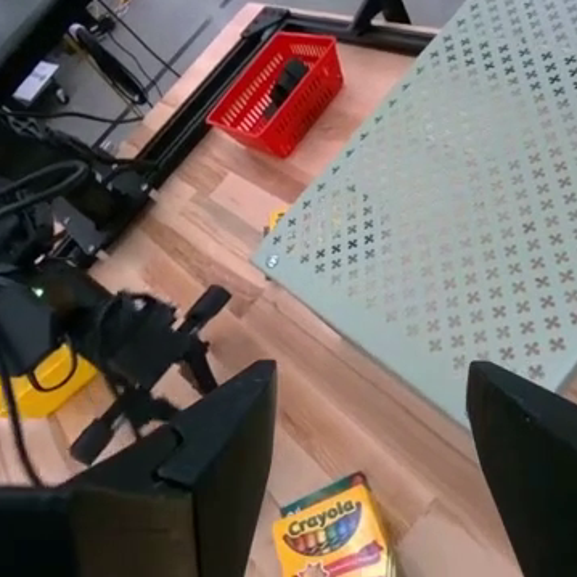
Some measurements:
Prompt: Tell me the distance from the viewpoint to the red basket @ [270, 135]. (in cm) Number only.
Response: 58.9

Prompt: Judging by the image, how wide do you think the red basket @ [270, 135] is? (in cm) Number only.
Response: 15.9

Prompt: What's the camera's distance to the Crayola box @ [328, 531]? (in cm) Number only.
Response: 35.3

